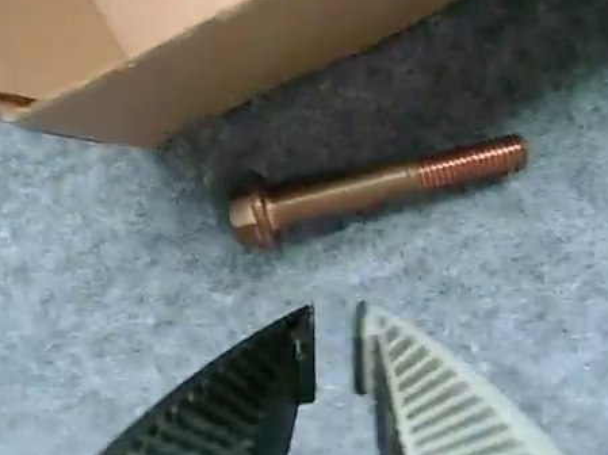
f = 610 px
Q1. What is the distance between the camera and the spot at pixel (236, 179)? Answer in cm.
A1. 14.9 centimetres

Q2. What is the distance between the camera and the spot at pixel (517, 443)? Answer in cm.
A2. 8.3 centimetres

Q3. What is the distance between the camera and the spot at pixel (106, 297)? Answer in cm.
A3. 15.5 centimetres

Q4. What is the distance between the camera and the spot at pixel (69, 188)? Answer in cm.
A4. 15.4 centimetres

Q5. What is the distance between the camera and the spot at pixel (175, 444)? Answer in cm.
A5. 8.8 centimetres

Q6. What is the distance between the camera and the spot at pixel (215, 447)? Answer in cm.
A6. 8.9 centimetres

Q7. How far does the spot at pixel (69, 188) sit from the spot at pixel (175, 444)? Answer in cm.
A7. 8.7 centimetres

